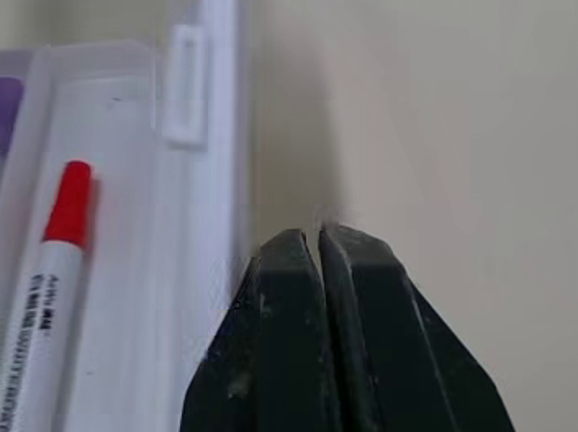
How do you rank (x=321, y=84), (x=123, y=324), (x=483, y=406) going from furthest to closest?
(x=321, y=84), (x=123, y=324), (x=483, y=406)

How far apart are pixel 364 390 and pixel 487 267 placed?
136mm

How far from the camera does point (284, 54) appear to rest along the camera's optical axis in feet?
0.776

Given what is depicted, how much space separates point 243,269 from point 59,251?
112mm

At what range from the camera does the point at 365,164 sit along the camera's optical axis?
0.211 meters

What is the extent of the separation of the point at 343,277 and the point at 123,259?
0.134 metres

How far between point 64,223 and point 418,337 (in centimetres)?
15.8

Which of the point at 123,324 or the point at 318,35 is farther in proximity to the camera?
the point at 318,35

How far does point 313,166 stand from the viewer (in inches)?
8.30

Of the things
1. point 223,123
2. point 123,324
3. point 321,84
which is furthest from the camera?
point 321,84

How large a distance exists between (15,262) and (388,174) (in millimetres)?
121

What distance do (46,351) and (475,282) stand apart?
124 mm

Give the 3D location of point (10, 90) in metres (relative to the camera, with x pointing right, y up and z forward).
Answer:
(-0.102, 0.046, 0.228)

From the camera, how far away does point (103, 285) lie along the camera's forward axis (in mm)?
194

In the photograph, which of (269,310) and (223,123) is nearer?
(269,310)

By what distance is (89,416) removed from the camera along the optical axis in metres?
0.175

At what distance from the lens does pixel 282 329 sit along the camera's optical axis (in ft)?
0.227

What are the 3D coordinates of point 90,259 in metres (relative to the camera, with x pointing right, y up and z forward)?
(-0.062, -0.013, 0.198)

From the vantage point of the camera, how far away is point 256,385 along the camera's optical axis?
0.064 m

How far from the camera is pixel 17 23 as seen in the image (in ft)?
0.828

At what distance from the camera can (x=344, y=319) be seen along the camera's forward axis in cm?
7.2

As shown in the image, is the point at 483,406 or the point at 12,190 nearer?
the point at 483,406

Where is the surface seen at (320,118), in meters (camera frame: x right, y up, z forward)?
(0.010, 0.033, 0.221)
